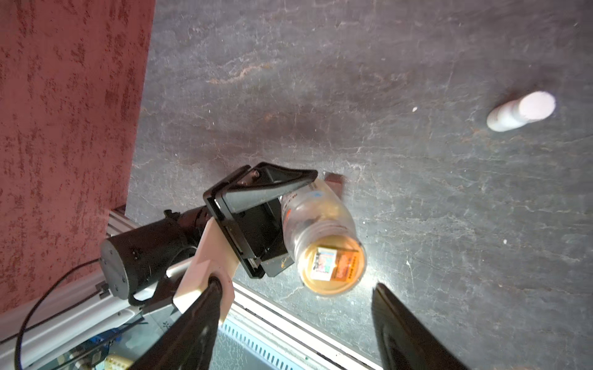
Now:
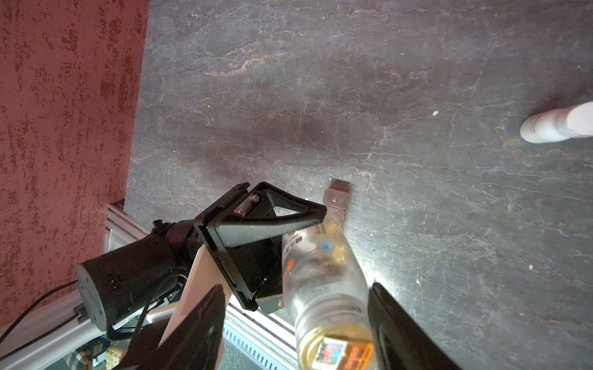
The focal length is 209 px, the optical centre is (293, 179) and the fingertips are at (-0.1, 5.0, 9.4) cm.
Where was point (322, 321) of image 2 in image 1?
[315, 235]
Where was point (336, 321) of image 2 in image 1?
[326, 233]
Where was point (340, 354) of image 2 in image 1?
[332, 263]
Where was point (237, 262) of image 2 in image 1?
[242, 229]
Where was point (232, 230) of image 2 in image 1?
[237, 196]
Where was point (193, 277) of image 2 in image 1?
[204, 240]
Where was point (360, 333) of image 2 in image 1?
[347, 244]
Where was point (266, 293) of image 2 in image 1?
[268, 259]
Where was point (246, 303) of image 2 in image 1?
[252, 271]
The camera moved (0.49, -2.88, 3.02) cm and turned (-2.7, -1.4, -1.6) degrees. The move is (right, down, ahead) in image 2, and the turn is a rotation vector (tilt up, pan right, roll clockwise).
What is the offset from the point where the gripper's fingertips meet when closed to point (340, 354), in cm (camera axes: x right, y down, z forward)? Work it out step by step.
Same point in image 1: (332, 263)
Lens distortion: small
With the camera's turn undone = (332, 263) rotated by (2.7, 1.4, 1.6) degrees = (334, 253)
Disparity in y = 253 − 354 = -101 px
Pixels from centre = 253 − 179 = 74 px
Depth = (focal length × move down − pixels from centre × move ahead) / disparity = (209 × (-2.88) − 74 × 3.02) / (-101) = (-601.92 − 223.48) / (-101) = -825.4 / (-101) = 8.2 cm
Right of the camera ≈ 1.9 cm
Down from the camera ≈ 6.4 cm
From the fingertips = (right, down, depth) − fingertips = (1.9, 6.4, 8.2) − (-0.1, 5.0, 9.4) = (2.0, 1.4, -1.2) cm
Between the fingers? yes
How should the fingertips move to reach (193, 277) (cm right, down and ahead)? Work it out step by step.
Same point in image 1: (204, 240)
Lens distortion: small
With the camera's turn undone = (204, 240) rotated by (2.7, 1.4, 1.6) degrees = (210, 227)
Disparity in y = 227 − 277 = -50 px
Pixels from centre = 227 − 179 = 48 px
Depth = (focal length × move down − pixels from centre × move ahead) / disparity = (209 × (-2.88) − 48 × 3.02) / (-50) = (-601.92 − 144.96) / (-50) = -746.88 / (-50) = 14.9 cm
Right of the camera ≈ -7.2 cm
Down from the camera ≈ 6.6 cm
From the fingertips = (right, down, depth) − fingertips = (-7.2, 6.6, 14.9) − (-0.1, 5.0, 9.4) = (-7.1, 1.6, 5.5) cm
Between the fingers? no
